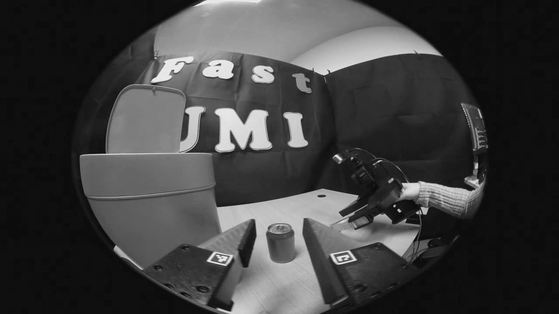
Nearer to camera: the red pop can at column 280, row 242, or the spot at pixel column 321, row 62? The red pop can at column 280, row 242.
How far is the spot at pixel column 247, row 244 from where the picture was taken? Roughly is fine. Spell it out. Four inches.
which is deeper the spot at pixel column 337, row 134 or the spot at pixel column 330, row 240 The spot at pixel column 337, row 134.
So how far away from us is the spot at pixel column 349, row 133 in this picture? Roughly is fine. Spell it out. Thirty-six inches.
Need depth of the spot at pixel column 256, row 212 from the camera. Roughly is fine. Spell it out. Twenty-three inches.
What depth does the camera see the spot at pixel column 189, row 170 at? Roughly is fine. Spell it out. Five inches.
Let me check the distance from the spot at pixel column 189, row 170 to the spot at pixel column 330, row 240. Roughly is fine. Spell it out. Six inches.
